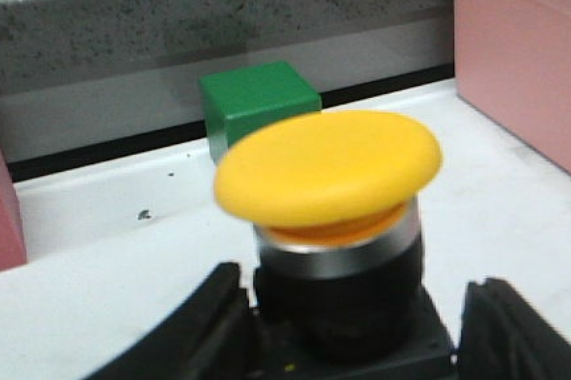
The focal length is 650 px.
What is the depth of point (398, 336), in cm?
11.3
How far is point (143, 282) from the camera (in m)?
0.277
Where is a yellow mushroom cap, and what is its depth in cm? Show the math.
Position in the image: (322, 167)
Edges: (214, 185), (438, 149)
Span in the image = √((438 - 214)² + (185 - 149)²) = 227 px
Actual span ≈ 3.8 cm
Distance = focal length · actual span / span in the image = 650 · 3.8 / 227 = 10.9 cm
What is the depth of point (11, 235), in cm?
27.5
